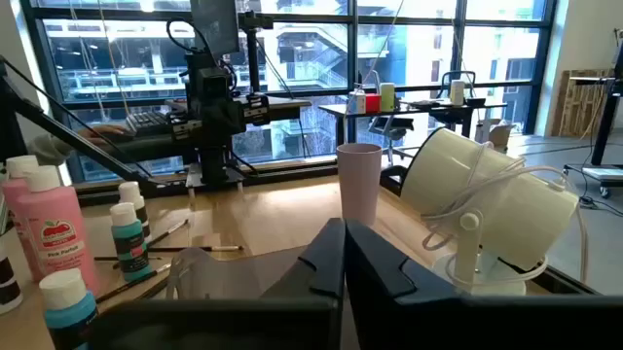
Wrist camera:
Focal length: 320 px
* **planar gripper move to the white cap at <63, 288> (m; positive means right and up):** -0.213, -0.114
* **the white cap at <63, 288> approach depth from the gripper tips (m):** 0.104
